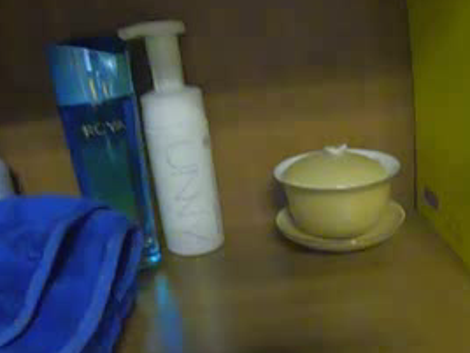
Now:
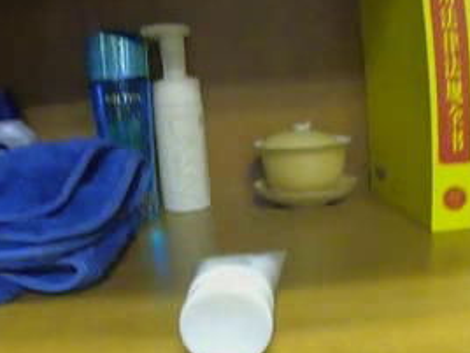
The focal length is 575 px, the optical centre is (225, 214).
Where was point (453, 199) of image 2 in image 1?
out of view
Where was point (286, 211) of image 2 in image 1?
[318, 256]
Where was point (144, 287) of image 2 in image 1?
out of view
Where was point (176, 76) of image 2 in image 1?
[170, 88]
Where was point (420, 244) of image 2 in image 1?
out of view
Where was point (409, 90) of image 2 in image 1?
out of view
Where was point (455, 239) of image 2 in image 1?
out of view
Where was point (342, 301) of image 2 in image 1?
out of view
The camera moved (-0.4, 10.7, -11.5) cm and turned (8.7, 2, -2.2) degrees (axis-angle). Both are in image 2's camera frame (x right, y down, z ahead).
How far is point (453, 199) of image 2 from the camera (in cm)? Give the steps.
Match in image 1: out of view, so can't triangulate
Depth by eye: about 42.0 cm
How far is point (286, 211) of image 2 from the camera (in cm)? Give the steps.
Match in image 1: (318, 256)
Lens distortion: too large to triangulate
Depth by eye: about 52.3 cm
